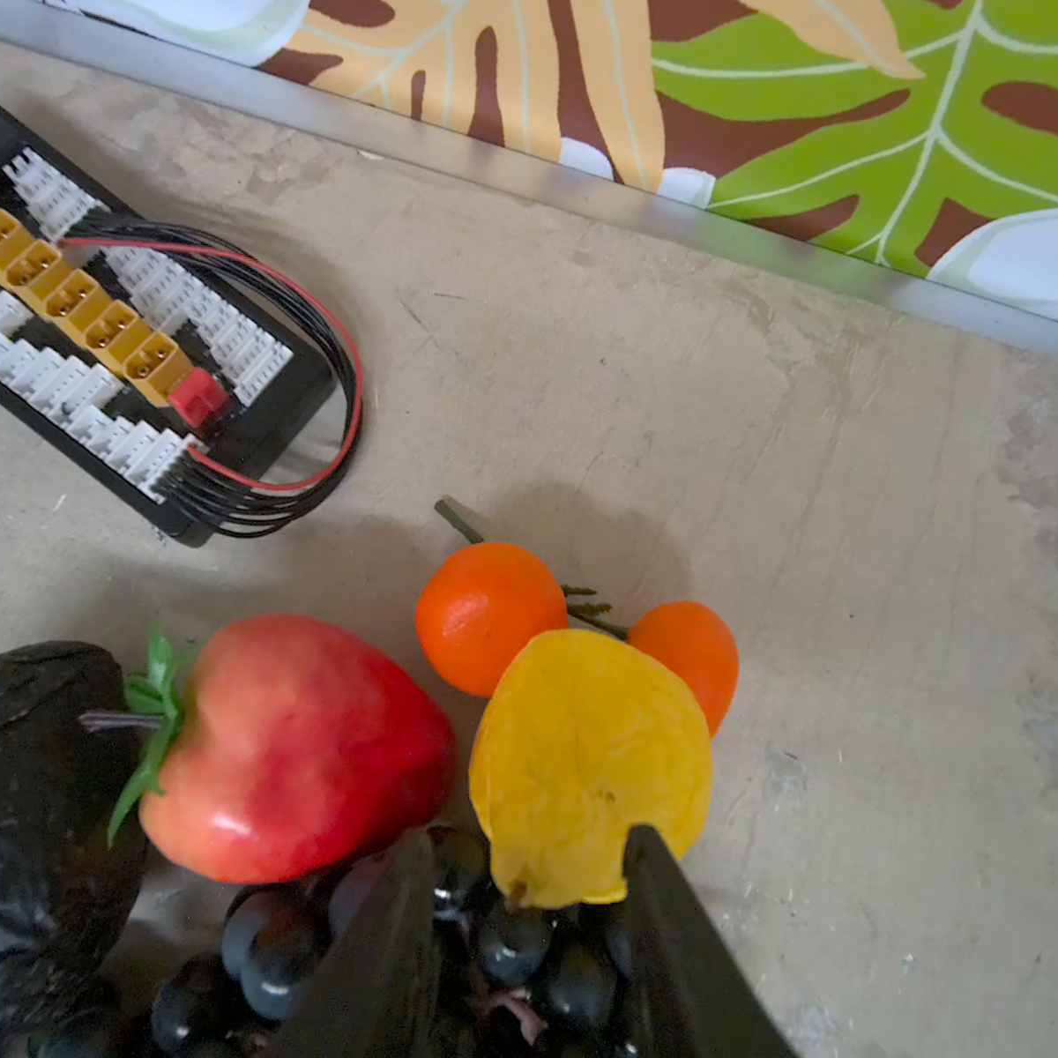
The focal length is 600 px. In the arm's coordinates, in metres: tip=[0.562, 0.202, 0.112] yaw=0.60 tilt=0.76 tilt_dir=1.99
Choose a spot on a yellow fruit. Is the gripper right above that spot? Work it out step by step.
Yellow fruit: pixel (592, 755)
Where the gripper would land: (503, 834)
Offset right in the image ≈ 0.018 m
Offset up in the image ≈ 0.014 m
Image right, in the arm's axes = (cos(yaw), sin(yaw)) = (cos(0.60), sin(0.60)) = (0.825, 0.565)
Image up, in the arm's axes = (-sin(yaw), cos(yaw)) = (-0.565, 0.825)
Move = offset right × image right + offset up × image up = 0.018 × (0.825, 0.565) + 0.014 × (-0.565, 0.825) = (0.007, 0.022) m
New position = tip + move = (0.562, 0.202) + (0.007, 0.022) = (0.569, 0.224) m
Distance to move = √(0.007² + 0.022²) = 0.023 m
Lined up (within 0.02 m)? 0.023 ≥ 0.02, so no
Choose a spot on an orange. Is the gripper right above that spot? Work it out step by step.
Orange: pixel (493, 600)
Where the gripper would land: (503, 834)
Offset right in the image ≈ 0.001 m
Offset up in the image ≈ 0.049 m
Image right, in the arm's axes = (cos(yaw), sin(yaw)) = (cos(0.60), sin(0.60)) = (0.825, 0.565)
Image up, in the arm's axes = (-sin(yaw), cos(yaw)) = (-0.565, 0.825)
Move = offset right × image right + offset up × image up = 0.001 × (0.825, 0.565) + 0.049 × (-0.565, 0.825) = (-0.027, 0.041) m
New position = tip + move = (0.562, 0.202) + (-0.027, 0.041) = (0.535, 0.243) m
Distance to move = √((-0.027)² + 0.041²) = 0.049 m
Lined up (within 0.02 m)? 0.049 ≥ 0.02, so no
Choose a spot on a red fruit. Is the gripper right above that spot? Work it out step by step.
Red fruit: pixel (310, 762)
Where the gripper would land: (503, 834)
Offset right in the image ≈ -0.042 m
Offset up in the image ≈ 0.012 m
Image right, in the arm's axes = (cos(yaw), sin(yaw)) = (cos(0.60), sin(0.60)) = (0.825, 0.565)
Image up, in the arm's axes = (-sin(yaw), cos(yaw)) = (-0.565, 0.825)
Move = offset right × image right + offset up × image up = -0.042 × (0.825, 0.565) + 0.012 × (-0.565, 0.825) = (-0.041, -0.014) m
New position = tip + move = (0.562, 0.202) + (-0.041, -0.014) = (0.521, 0.188) m
Distance to move = √((-0.041)² + (-0.014)²) = 0.043 m
Lined up (within 0.02 m)? 0.043 ≥ 0.02, so no
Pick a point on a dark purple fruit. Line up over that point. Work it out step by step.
Dark purple fruit: pixel (517, 935)
Where the gripper would land: (503, 834)
Offset right in the image ≈ 0.006 m
Offset up in the image ≈ -0.022 m
Image right, in the arm's axes = (cos(yaw), sin(yaw)) = (cos(0.60), sin(0.60)) = (0.825, 0.565)
Image up, in the arm's axes = (-sin(yaw), cos(yaw)) = (-0.565, 0.825)
Move = offset right × image right + offset up × image up = 0.006 × (0.825, 0.565) + (-0.022) × (-0.565, 0.825) = (0.017, -0.015) m
New position = tip + move = (0.562, 0.202) + (0.017, -0.015) = (0.579, 0.187) m
Distance to move = √(0.017² + (-0.015)²) = 0.023 m
Lined up already (within 0.02 m)? 0.023 ≥ 0.02, so no
